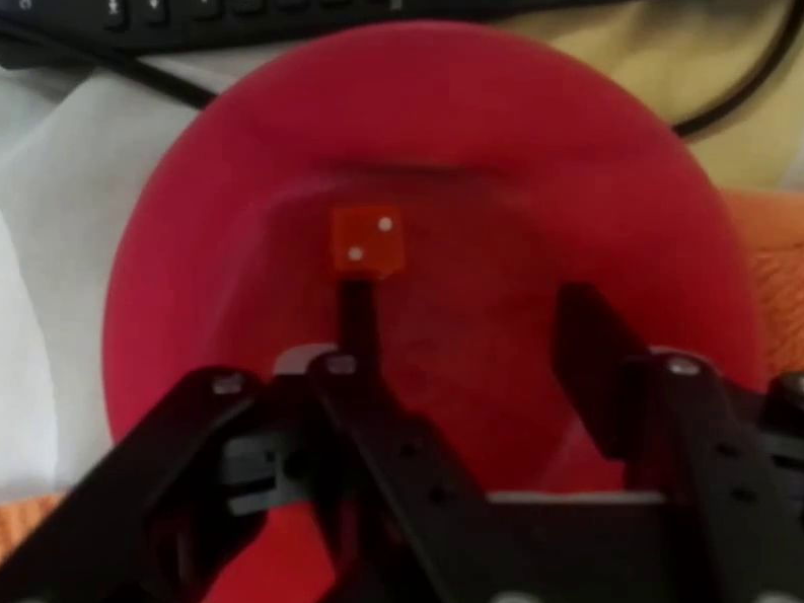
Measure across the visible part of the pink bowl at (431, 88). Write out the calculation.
True span ≈ 12.5 cm
Edges: (135, 209), (753, 295)
Apparent span = √((753 − 135)² + (295 − 209)²) = 624 px
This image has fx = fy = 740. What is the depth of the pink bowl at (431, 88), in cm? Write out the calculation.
Depth = focal length × true span ÷ apparent span = 740 × 12.5 ÷ 624 = 14.8 cm
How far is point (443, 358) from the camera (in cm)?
17.7
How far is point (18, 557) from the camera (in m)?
0.083
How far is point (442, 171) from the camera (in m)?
0.174
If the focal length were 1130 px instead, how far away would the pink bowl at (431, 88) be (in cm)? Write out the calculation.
Depth = focal length × true span ÷ apparent span = 1130 × 12.5 ÷ 624 = 22.6 cm
